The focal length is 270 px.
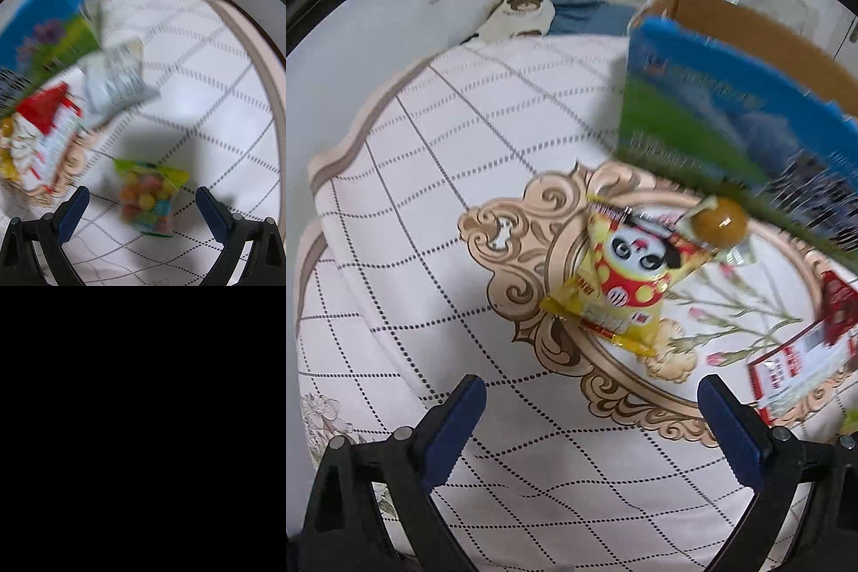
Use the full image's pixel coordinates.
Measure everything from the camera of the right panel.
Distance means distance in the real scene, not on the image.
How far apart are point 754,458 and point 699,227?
0.151 meters

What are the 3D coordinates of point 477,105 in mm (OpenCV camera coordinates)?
(-91, -169, 202)

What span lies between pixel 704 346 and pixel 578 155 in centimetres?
16.5

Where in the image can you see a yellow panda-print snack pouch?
(628, 282)

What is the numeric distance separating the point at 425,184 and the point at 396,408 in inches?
7.55

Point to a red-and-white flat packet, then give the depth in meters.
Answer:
(813, 343), 0.150 meters

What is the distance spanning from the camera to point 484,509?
165 mm

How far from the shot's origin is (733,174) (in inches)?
6.27

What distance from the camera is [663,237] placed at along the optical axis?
0.172 m

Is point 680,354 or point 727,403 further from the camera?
point 680,354

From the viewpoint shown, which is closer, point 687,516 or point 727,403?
point 727,403

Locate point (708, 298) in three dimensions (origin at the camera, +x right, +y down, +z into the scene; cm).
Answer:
(9.3, 0.8, 17.0)

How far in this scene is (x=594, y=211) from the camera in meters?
0.179

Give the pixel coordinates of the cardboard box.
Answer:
(764, 146)

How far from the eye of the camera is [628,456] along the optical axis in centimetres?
16.8

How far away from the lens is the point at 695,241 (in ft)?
0.561

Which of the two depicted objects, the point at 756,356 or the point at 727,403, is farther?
the point at 756,356

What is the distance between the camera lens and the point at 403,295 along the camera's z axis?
18.6 centimetres

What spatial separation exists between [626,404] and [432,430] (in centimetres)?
14.0

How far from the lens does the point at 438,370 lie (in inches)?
7.14
